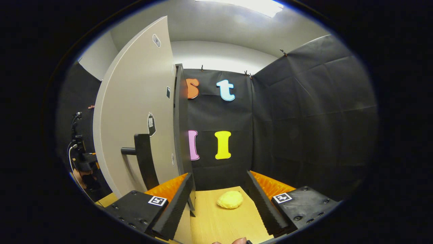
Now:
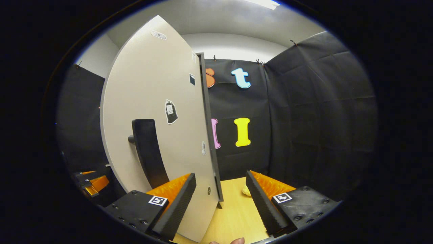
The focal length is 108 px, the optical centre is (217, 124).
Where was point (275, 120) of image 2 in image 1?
[257, 134]
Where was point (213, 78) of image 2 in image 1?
[197, 89]
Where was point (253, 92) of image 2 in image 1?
[237, 105]
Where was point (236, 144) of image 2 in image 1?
[216, 157]
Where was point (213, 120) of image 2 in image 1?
[192, 132]
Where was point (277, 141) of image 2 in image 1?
[259, 155]
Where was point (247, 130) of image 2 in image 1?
[227, 143]
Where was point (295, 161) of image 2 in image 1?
[276, 176]
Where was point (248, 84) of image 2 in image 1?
[232, 96]
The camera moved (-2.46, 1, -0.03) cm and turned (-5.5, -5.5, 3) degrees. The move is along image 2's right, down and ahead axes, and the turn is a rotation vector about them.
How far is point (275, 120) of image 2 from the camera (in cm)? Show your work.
In image 1: (257, 134)
Lens distortion: too large to triangulate
Depth by eye ≈ 28.8 cm
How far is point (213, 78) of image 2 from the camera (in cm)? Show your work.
In image 1: (197, 89)
Lens distortion: too large to triangulate
Depth by eye ≈ 28.8 cm
